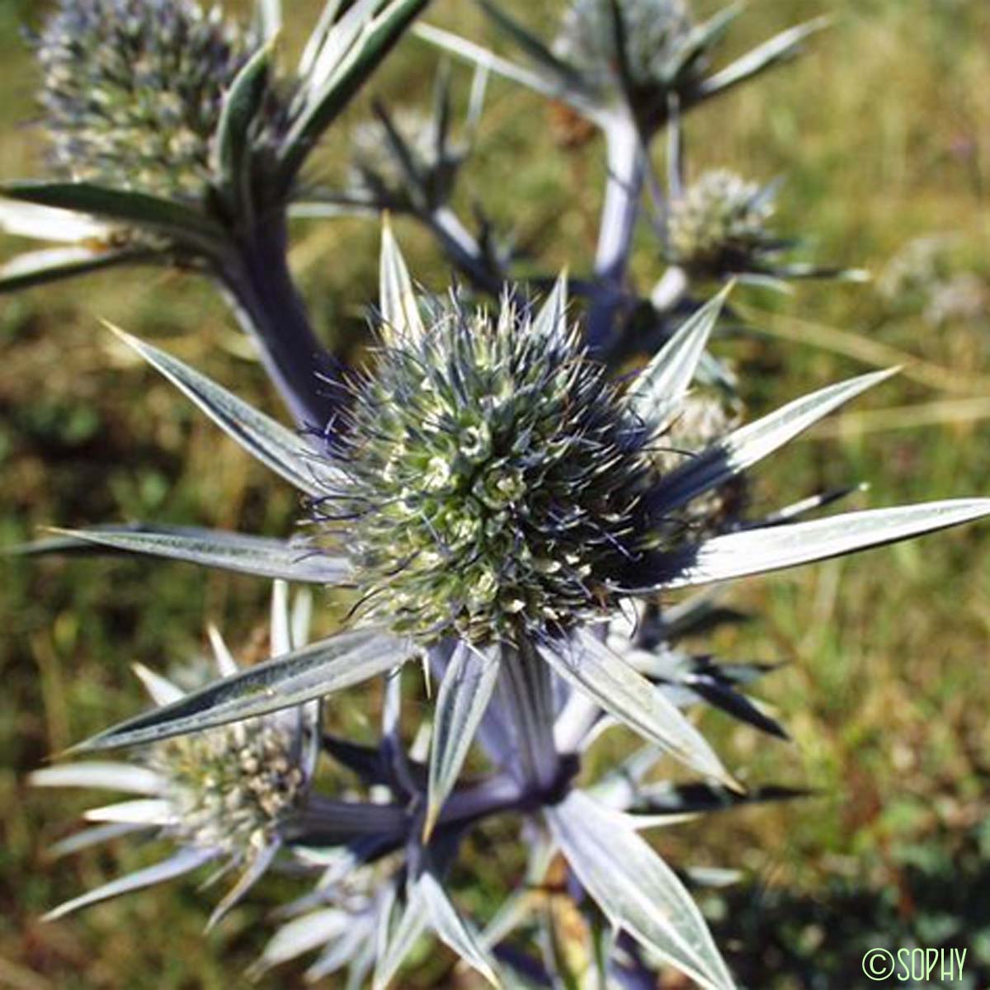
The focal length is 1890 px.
The green leaf at x=266, y=689 has a depth from the camera of 4.5 inches.
Point x=454, y=370 is at a depth of 4.8 inches.
Point x=193, y=846 is at a depth of 5.6 inches.
The distance from the green leaf at x=266, y=689 to point x=590, y=598 is 0.8 inches.
